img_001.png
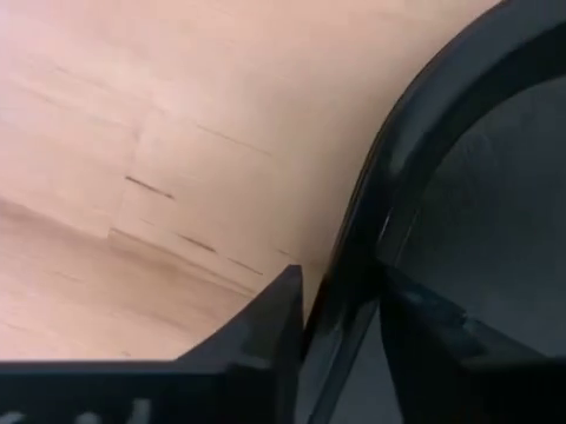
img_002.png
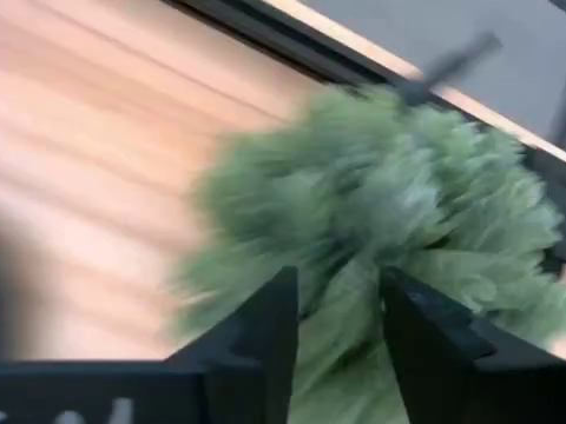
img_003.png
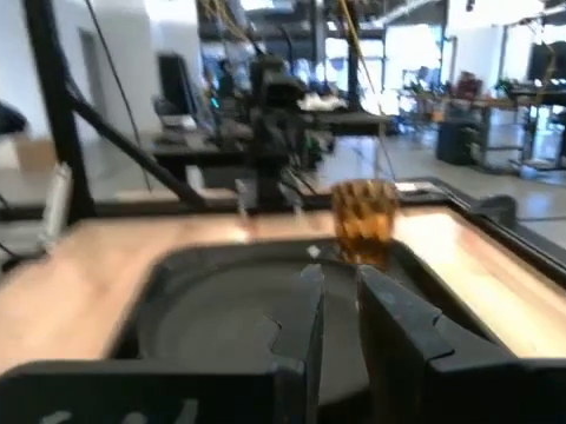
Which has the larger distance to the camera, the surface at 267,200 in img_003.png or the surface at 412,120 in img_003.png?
The surface at 412,120 in img_003.png is more distant.
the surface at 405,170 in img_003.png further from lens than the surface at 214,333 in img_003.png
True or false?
true
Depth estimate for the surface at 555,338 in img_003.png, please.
It's about 36.6 centimeters away.
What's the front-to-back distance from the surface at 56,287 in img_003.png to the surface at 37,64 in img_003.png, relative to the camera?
Depth difference is 13.6 centimeters.
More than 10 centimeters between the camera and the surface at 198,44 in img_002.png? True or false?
true
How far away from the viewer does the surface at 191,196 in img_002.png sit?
I'd estimate 23.3 centimeters.
